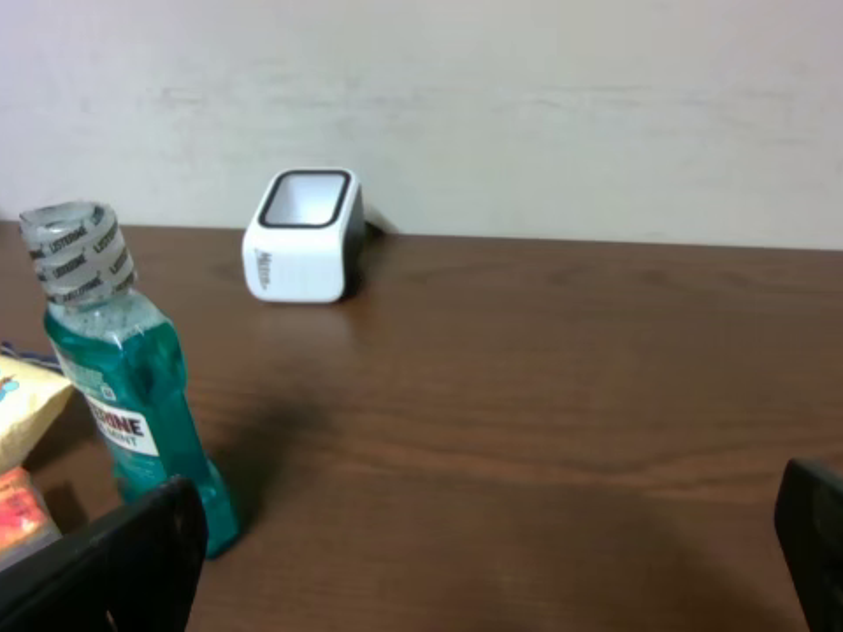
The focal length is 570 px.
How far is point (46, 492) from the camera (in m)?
0.318
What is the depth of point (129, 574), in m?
0.076
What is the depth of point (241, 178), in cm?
62.4
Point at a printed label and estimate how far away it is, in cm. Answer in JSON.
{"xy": [122, 423], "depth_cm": 24.0}
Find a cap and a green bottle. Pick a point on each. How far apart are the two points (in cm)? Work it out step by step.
Cap: at (71, 230), depth ≈ 21.3 cm
Green bottle: at (115, 336), depth ≈ 22.4 cm
Offset across the image ≈ 4.1 cm
Depth offset = 22.4 - 21.3 = 1.1 cm
Distance = √(offset across the image² + depth offset²) = √(4.1² + 1.1²) = 4.2 cm
